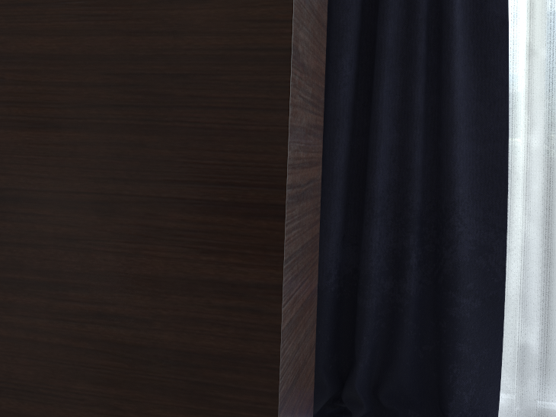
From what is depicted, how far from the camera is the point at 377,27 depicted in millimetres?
2718

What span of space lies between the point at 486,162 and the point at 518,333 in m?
0.70

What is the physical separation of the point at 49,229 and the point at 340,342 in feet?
6.03

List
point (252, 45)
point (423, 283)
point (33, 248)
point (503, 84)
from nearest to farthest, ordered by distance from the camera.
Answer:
1. point (252, 45)
2. point (33, 248)
3. point (503, 84)
4. point (423, 283)

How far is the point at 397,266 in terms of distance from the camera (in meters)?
2.81

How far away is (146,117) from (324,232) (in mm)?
1638

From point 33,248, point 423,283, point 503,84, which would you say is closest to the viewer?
point 33,248

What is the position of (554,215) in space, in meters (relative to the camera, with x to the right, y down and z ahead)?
(1.07, 0.02, 2.71)

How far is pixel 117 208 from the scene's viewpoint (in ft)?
4.15

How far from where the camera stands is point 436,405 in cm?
287

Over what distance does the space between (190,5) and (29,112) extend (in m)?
0.39

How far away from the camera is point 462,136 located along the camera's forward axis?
270 centimetres

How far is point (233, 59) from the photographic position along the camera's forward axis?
1.20 m

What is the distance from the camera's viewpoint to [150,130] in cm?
124

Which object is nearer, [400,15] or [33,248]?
[33,248]

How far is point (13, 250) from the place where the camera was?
132cm

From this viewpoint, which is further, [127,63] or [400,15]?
[400,15]

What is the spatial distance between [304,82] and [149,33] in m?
0.32

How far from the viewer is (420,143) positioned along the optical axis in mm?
2732

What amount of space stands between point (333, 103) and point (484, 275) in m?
0.90

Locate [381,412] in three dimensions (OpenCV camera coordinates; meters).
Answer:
(0.41, 0.82, 2.90)

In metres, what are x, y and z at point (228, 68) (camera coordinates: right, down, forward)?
(-0.09, -0.25, 1.20)

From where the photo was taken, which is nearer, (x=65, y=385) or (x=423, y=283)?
(x=65, y=385)
